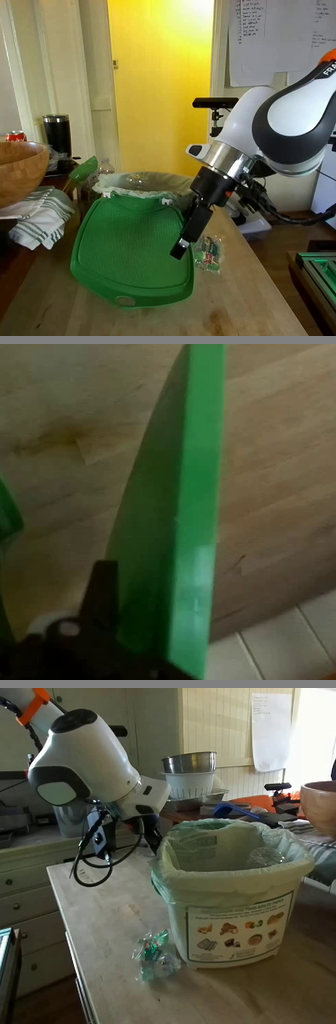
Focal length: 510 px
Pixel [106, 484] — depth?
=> Somewhere near 32 cm.
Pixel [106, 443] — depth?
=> Somewhere near 30 cm.
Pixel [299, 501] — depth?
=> Somewhere near 42 cm.
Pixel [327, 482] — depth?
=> Somewhere near 42 cm.
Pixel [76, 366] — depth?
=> Somewhere near 26 cm.
